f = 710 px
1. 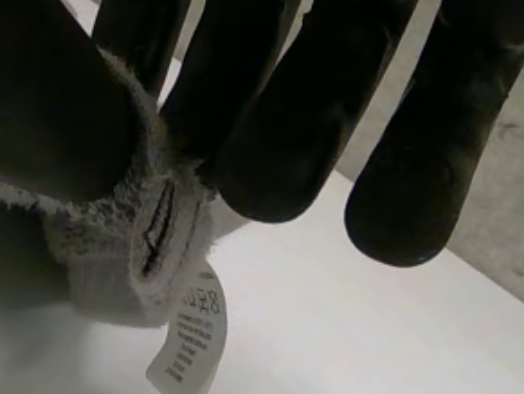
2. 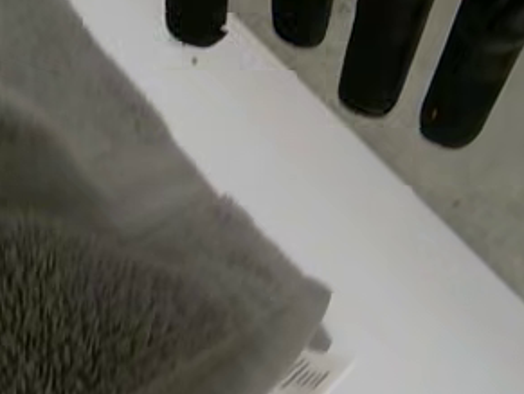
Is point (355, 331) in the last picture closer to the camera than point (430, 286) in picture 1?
yep

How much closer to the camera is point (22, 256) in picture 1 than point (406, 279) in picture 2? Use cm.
18.8 cm

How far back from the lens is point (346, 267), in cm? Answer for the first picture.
44.1 cm

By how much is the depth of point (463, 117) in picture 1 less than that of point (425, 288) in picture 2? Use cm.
33.9 cm

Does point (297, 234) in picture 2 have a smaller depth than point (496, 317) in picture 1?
yep

